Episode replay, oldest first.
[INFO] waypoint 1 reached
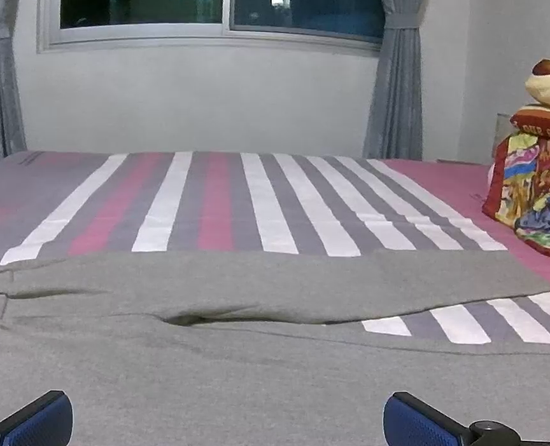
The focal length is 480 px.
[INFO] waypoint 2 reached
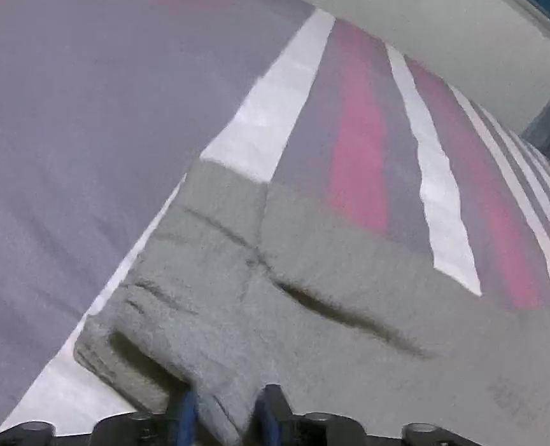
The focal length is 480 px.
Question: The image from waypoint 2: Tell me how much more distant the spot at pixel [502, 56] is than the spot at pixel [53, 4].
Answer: 1.37 meters.

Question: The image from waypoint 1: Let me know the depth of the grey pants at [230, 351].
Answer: 0.48 meters.

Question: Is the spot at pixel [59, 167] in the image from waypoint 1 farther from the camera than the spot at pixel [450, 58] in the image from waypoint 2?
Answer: No.

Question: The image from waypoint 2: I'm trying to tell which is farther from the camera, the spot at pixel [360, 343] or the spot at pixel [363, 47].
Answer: The spot at pixel [363, 47].

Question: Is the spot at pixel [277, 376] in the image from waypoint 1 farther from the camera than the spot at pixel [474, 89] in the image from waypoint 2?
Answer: No.

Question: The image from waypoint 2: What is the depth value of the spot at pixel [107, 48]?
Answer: 0.39 meters.

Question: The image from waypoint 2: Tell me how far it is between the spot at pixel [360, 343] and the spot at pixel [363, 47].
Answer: 0.90 meters.

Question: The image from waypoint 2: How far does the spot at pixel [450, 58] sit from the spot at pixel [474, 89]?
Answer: 0.17 meters.

